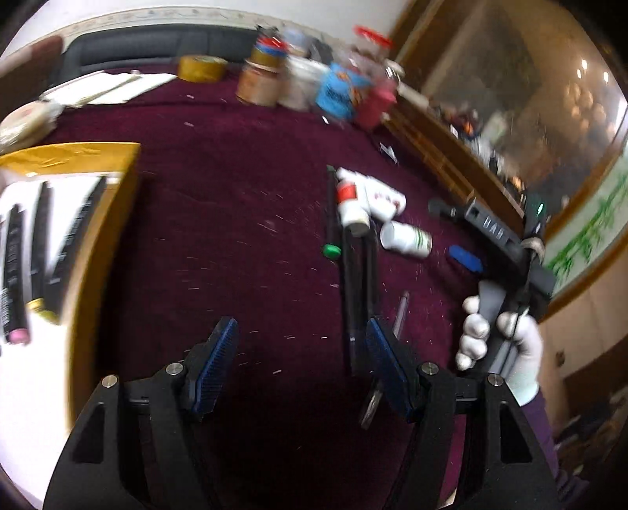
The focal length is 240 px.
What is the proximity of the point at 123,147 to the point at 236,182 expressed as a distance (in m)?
0.126

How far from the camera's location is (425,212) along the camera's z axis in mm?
372

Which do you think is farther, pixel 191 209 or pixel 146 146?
pixel 146 146

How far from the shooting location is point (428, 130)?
36.25 inches

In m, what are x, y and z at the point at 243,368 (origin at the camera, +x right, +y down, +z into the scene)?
(-0.037, 0.071, 0.142)

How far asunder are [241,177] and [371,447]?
0.923ft

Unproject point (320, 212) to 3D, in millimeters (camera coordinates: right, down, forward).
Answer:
(20, -51, 261)

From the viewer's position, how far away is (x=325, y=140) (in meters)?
0.383

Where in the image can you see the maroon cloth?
[235,188]

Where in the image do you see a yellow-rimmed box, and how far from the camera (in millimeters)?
(114, 220), 135 millimeters

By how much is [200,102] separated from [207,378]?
42.6 cm

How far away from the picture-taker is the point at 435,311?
9.50 inches

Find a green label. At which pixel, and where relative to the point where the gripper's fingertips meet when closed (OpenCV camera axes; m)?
[420,241], offset (0.136, -0.055, 0.124)

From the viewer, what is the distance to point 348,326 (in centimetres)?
18.6

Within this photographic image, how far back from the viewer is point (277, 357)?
154 mm

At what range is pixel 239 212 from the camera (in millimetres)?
217

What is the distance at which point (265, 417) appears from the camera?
12.7 centimetres

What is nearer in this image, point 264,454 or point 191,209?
point 264,454

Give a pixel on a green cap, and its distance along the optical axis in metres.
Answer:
(332, 252), 0.219 metres

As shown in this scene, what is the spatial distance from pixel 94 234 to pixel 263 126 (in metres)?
0.308

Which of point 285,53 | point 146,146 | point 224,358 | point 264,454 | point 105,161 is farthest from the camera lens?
point 285,53

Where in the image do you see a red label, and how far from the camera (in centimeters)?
(349,200), 24.3 centimeters
